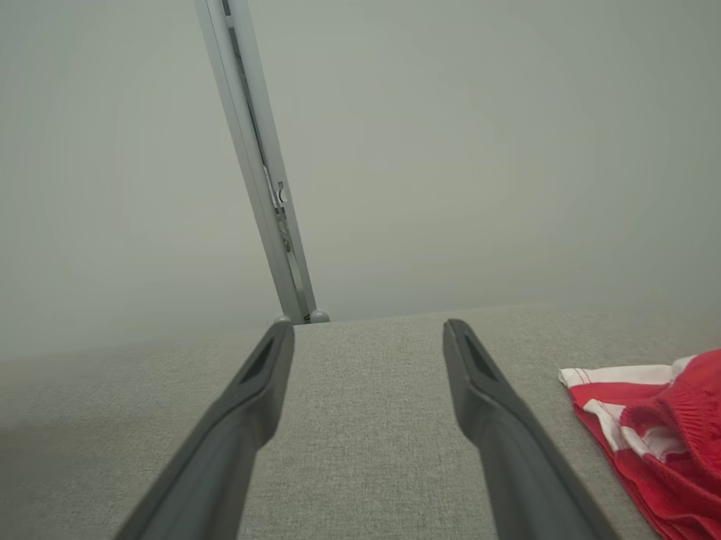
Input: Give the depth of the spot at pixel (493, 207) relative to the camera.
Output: Looks like 651 mm.
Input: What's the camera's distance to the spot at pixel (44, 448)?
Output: Roughly 296 mm from the viewpoint.
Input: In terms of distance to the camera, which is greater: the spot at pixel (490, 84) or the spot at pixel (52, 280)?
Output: The spot at pixel (52, 280) is the more distant one.
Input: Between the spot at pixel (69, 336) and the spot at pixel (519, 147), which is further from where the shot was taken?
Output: Farther: the spot at pixel (69, 336)
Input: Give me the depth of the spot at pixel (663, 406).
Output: Estimated at 204 mm.
